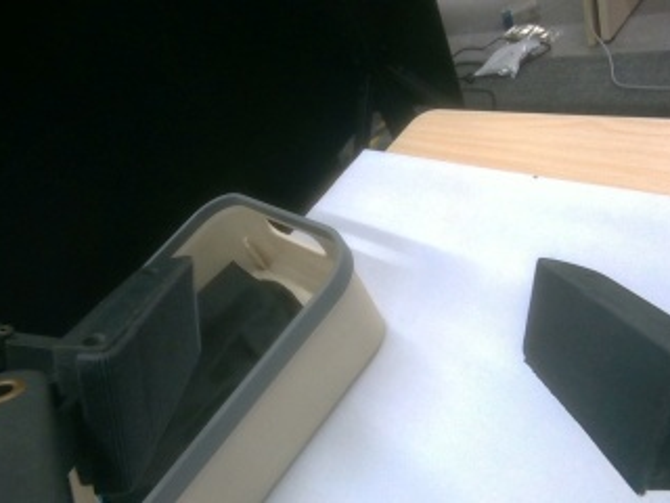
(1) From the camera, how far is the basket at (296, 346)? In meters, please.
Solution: 0.262 meters
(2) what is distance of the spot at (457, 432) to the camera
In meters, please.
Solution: 0.268 meters
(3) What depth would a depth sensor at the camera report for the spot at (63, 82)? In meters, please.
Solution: 0.941 meters
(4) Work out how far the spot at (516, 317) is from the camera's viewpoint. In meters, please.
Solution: 0.298 meters
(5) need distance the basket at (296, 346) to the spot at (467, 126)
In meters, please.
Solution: 0.334 meters
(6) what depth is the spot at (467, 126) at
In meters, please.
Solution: 0.487 meters
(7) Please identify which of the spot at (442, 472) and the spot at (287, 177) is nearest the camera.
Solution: The spot at (442, 472)
